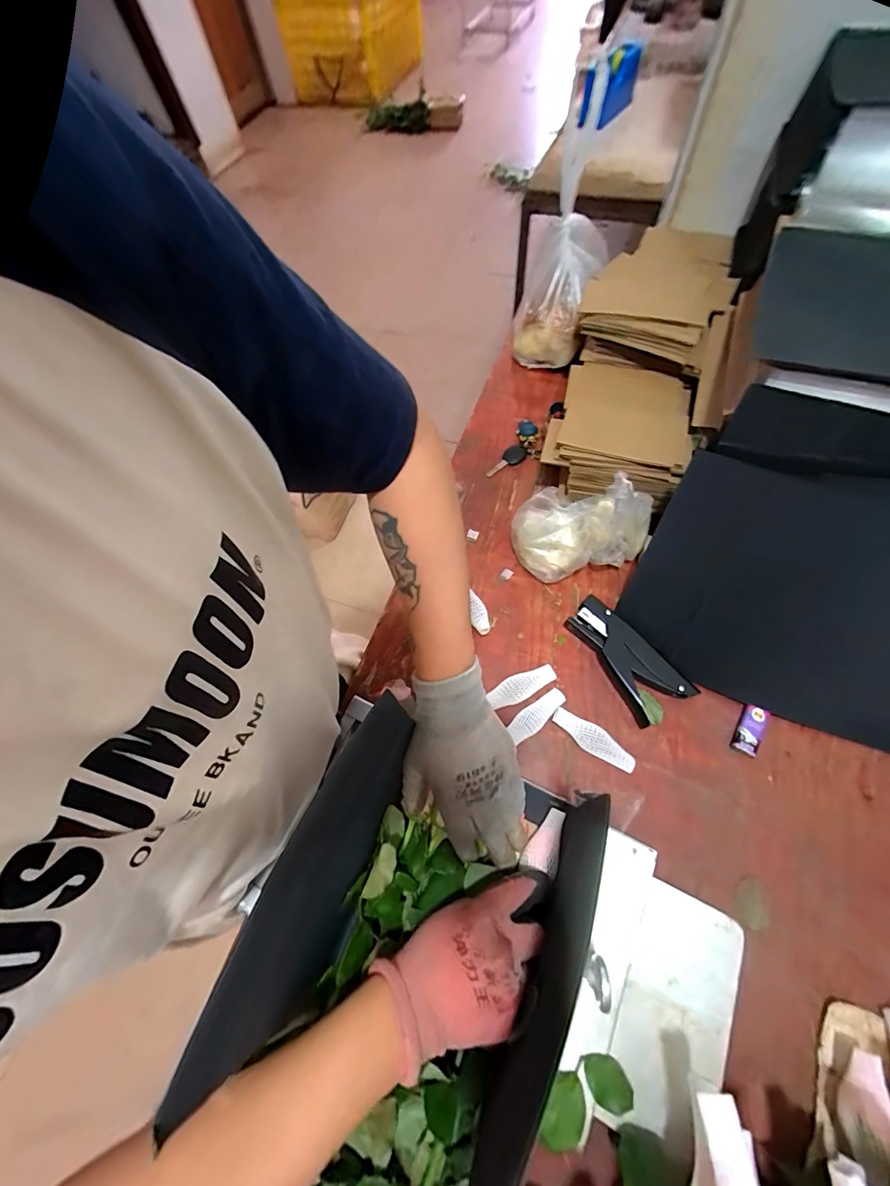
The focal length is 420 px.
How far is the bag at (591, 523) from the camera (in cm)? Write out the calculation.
Opposite edges: (511, 544), (652, 512)
True size ≈ 17.0 cm
Size in pixels = sqrt((652 - 511)^2 + (544 - 512)^2) = 145 px
Distance = focal length * true size / size in pixels = 420 * 17.0 / 145 = 49.2 cm
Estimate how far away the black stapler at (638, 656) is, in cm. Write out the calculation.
Opposite edges: (582, 601), (686, 698)
True size ≈ 16.4 cm
Size in pixels = sqrt((686 - 582)^2 + (698 - 601)^2) = 142 px
Distance = focal length * true size / size in pixels = 420 * 16.4 / 142 = 48.5 cm
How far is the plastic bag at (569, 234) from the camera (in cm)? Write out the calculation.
Opposite edges: (608, 47), (524, 366)
True size ≈ 50.0 cm
Size in pixels = sqrt((608 - 524)^2 + (366 - 47)^2) = 330 px
Distance = focal length * true size / size in pixels = 420 * 50.0 / 330 = 63.6 cm
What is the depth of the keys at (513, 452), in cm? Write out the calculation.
Opposite edges: (527, 419), (491, 477)
True size ≈ 10.2 cm
Size in pixels = sqrt((527 - 491)^2 + (477 - 419)^2) = 68 px
Distance = focal length * true size / size in pixels = 420 * 10.2 / 68 = 63.0 cm
